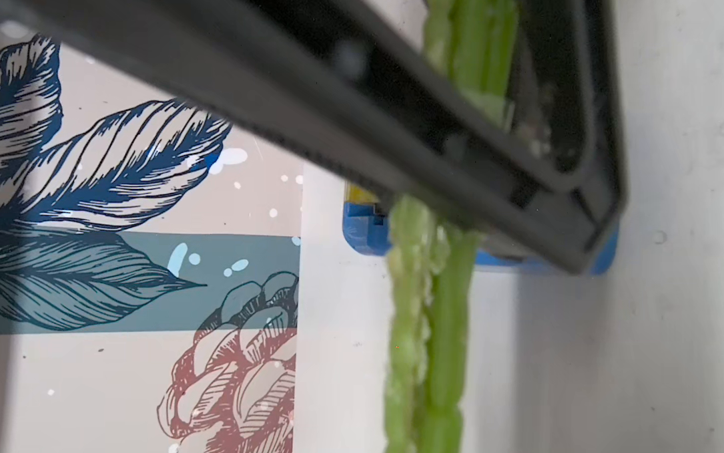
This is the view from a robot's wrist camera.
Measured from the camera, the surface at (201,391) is forty-four centimetres away.
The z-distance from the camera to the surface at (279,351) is forty-six centimetres.
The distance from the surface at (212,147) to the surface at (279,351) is twenty centimetres.
